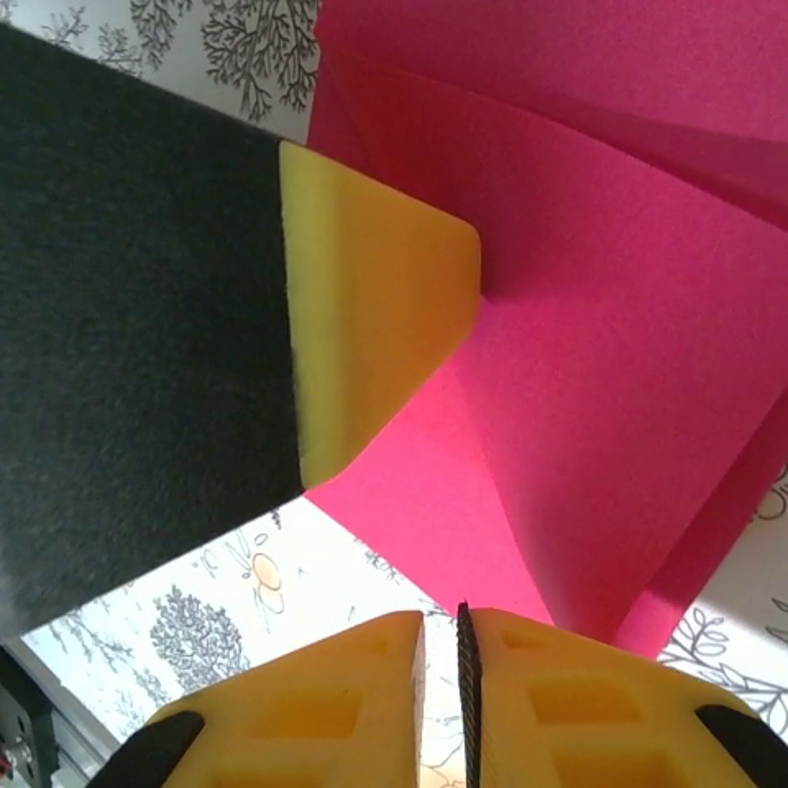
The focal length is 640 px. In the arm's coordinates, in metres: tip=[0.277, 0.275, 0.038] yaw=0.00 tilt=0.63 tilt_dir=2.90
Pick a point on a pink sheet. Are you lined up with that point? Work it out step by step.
Pink sheet: pixel (573, 475)
Where the gripper would land if lowered vertically: (526, 561)
Offset right in the picture ≈ 0.009 m
Offset up in the picture ≈ 0.019 m
Picture right, in the arm's axes = (cos(yaw), sin(yaw)) = (cos(0.00), sin(0.00)) = (1.000, 0.000)
Picture up, in the arm's axes = (-sin(yaw), cos(yaw)) = (0.000, 1.000)
Move = offset right * picture right + offset up * picture up = 0.009 * (1.000, 0.000) + 0.019 * (0.000, 1.000) = (0.009, 0.019) m
Target = tip + move = (0.277, 0.275) + (0.009, 0.019) = (0.286, 0.294) m
Distance to move = sqrt(0.009^2 + 0.019^2) = 0.021 m
Lined up (within 0.02 m)? 0.021 >= 0.02, so no
